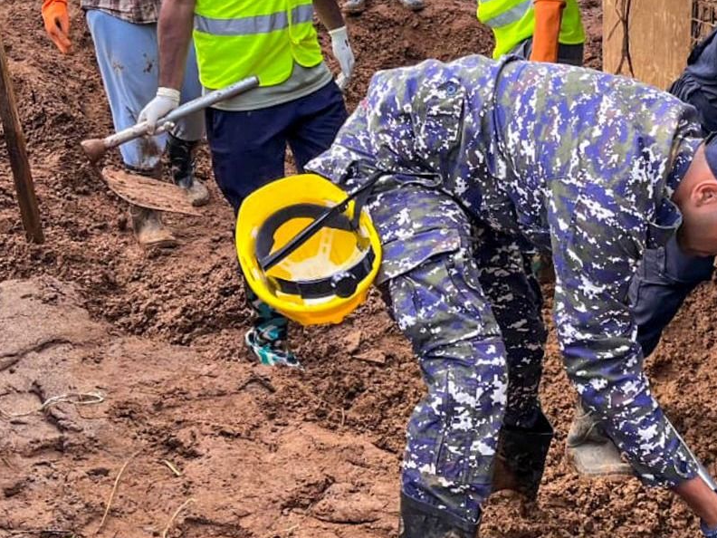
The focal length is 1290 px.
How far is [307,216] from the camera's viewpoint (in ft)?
10.3

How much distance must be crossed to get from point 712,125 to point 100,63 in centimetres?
311

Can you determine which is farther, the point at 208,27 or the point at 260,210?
the point at 208,27

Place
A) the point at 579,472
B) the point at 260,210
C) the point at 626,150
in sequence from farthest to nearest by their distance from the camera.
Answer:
the point at 579,472
the point at 260,210
the point at 626,150

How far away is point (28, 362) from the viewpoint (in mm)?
4730

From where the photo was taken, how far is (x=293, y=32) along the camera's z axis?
15.5 ft

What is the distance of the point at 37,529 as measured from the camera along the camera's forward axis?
12.2 feet

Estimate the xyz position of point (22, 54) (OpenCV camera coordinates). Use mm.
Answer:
(-2097, -1349, 8303)

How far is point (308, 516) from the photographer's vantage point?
3.84 meters

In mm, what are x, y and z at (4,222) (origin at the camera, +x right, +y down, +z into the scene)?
(-1719, -232, 6504)

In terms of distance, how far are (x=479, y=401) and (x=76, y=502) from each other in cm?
152

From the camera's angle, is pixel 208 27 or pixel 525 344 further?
pixel 208 27

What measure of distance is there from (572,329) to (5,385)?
2471mm

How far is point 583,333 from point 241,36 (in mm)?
2307

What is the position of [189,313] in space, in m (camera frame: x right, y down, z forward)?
(-0.69, 0.18, 5.42)

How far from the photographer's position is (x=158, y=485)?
158 inches

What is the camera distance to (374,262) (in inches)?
116

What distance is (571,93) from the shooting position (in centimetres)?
281

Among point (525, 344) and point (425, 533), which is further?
point (525, 344)

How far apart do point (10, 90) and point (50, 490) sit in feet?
7.69

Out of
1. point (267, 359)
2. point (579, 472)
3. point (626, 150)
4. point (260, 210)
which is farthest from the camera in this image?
point (267, 359)

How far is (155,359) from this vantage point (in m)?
4.91

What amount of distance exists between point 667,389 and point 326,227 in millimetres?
2213
